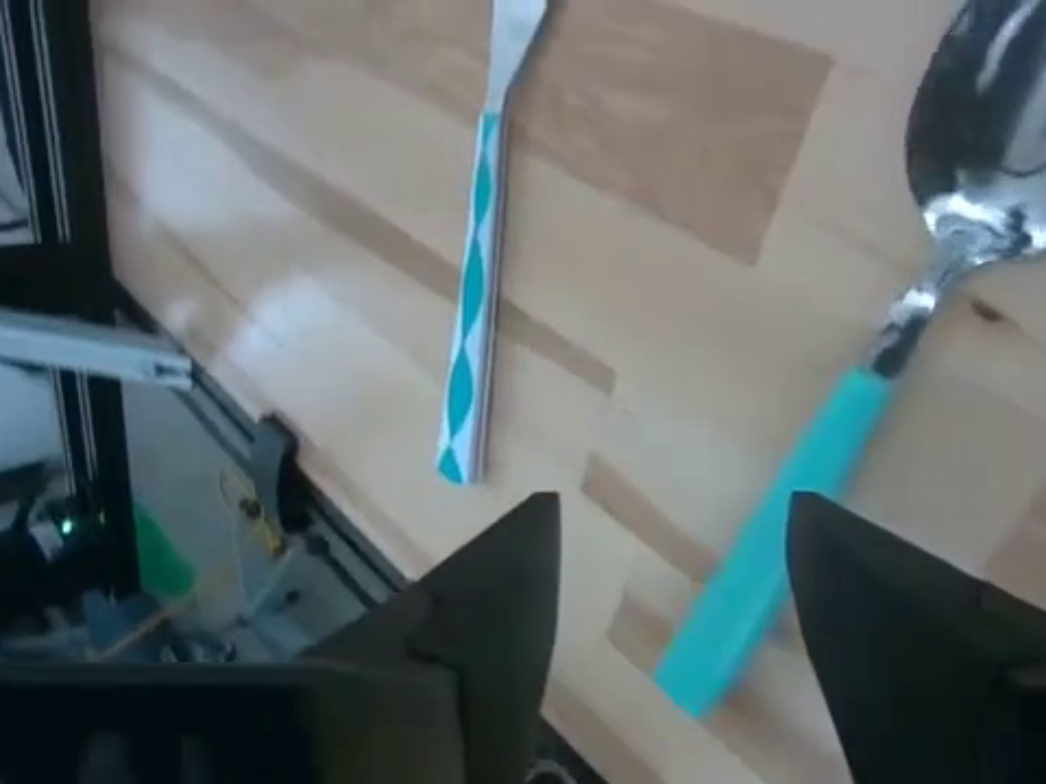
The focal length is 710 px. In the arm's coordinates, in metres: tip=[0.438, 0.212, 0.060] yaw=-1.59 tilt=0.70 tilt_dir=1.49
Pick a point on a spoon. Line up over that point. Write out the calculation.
Spoon: pixel (1042, 116)
Going straight down, the gripper lands at: (828, 423)
Gap right in the image ≈ 0.030 m
Gap up in the image ≈ 0.060 m
Image right, in the arm's axes = (cos(yaw), sin(yaw)) = (cos(-1.59), sin(-1.59)) = (-0.019, -1.000)
Image up, in the arm's axes = (-sin(yaw), cos(yaw)) = (1.000, -0.019)
Move = gap right × image right + gap up × image up = 0.030 × (-0.019, -1.000) + 0.060 × (1.000, -0.019) = (0.059, -0.031) m
Goal = tip + move = (0.438, 0.212) + (0.059, -0.031) = (0.497, 0.181) m
Length of the move = √(0.059² + (-0.031)²) = 0.067 m
Lined up already (within 0.02 m)? 0.067 ≥ 0.02, so no
